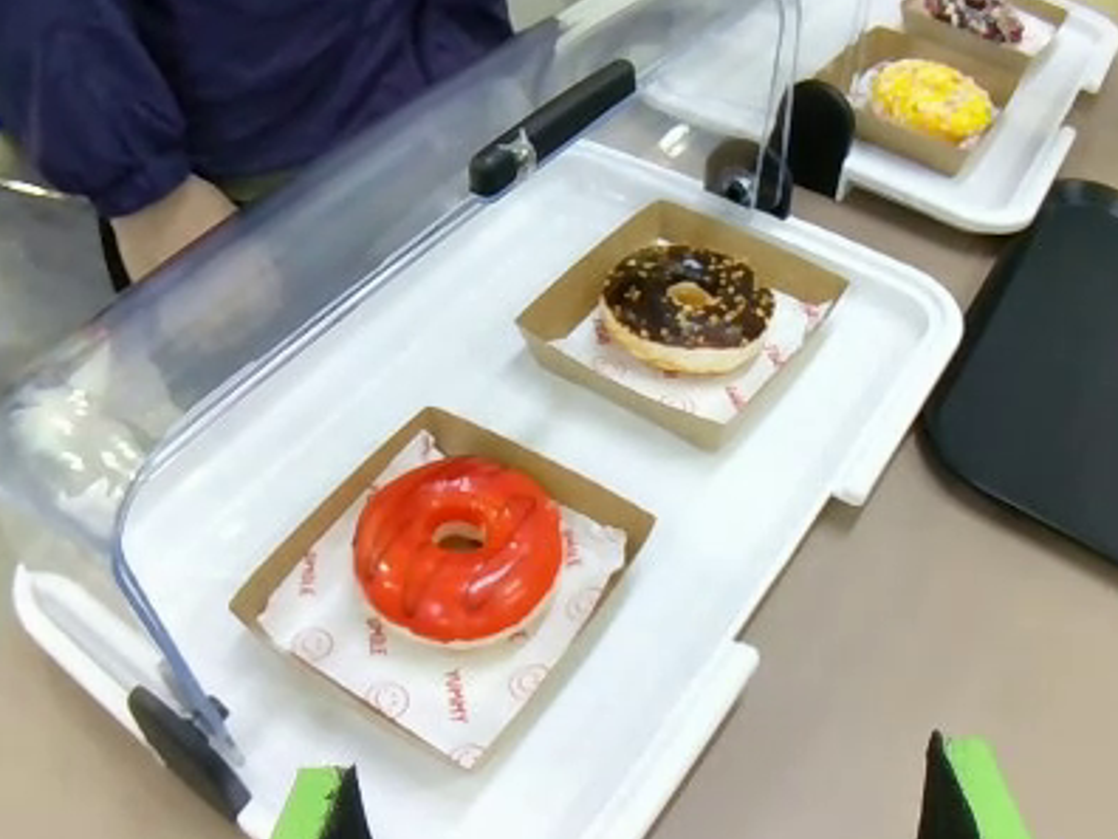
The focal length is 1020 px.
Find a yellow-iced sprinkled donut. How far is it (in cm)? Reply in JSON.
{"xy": [927, 97], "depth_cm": 69.0}
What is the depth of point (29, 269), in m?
2.040
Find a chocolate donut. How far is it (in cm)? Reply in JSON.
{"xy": [690, 309], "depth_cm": 54.4}
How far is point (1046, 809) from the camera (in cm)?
39.3
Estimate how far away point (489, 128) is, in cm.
36.9
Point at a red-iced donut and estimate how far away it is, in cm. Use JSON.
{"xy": [458, 543], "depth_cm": 44.8}
